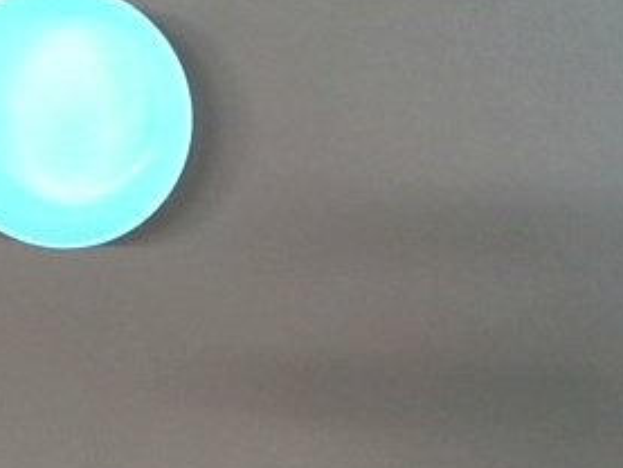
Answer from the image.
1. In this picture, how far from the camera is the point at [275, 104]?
0.446 metres
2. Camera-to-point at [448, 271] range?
0.477 metres
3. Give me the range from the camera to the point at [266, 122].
0.447 metres
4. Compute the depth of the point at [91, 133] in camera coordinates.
0.427 metres
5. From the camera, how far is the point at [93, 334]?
0.458 metres
